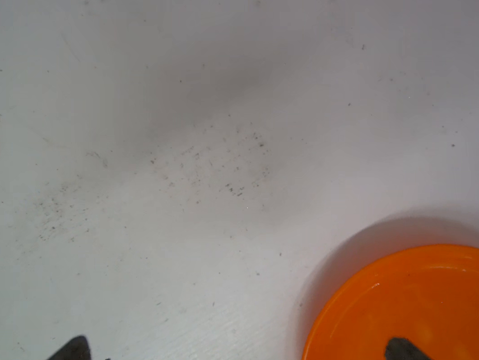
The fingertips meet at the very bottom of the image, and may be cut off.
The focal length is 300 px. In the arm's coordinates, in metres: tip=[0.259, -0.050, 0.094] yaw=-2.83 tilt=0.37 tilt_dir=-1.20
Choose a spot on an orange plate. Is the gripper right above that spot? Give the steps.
Orange plate: at (451, 297)
Going straight down, the gripper lands at: (237, 255)
Offset right in the picture ≈ 0.122 m
Offset up in the picture ≈ -0.018 m
Picture right, in the arm's axes = (cos(yaw), sin(yaw)) = (cos(-2.83), sin(-2.83)) = (-0.952, -0.307)
Picture up, in the arm's axes = (-sin(yaw), cos(yaw)) = (0.307, -0.952)
Move = offset right × picture right + offset up × picture up = 0.122 × (-0.952, -0.307) + (-0.018) × (0.307, -0.952) = (-0.122, -0.020) m
Target = tip + move = (0.259, -0.050) + (-0.122, -0.020) = (0.137, -0.070) m
Distance to move = √((-0.122)² + (-0.020)²) = 0.124 m
Lined up (within 0.02 m)? 0.124 ≥ 0.02, so no
